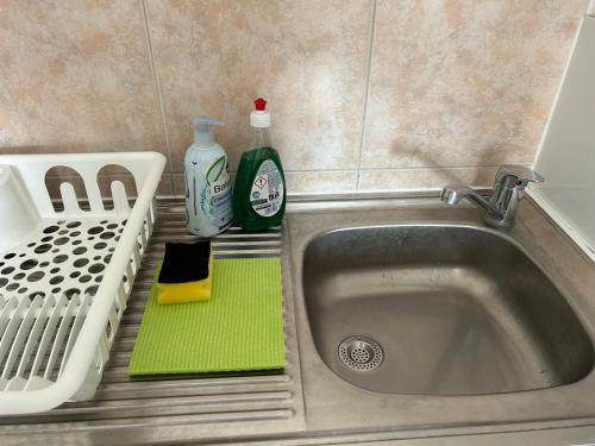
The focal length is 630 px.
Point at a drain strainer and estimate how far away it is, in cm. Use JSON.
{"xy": [361, 353], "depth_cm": 99.1}
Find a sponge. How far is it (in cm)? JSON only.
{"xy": [186, 272], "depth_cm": 85.6}
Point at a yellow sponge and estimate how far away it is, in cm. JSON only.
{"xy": [187, 289], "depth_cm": 85.3}
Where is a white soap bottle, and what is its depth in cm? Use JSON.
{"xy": [207, 182], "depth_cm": 92.6}
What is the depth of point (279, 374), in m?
0.78
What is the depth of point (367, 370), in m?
0.96
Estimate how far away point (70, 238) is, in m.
0.96
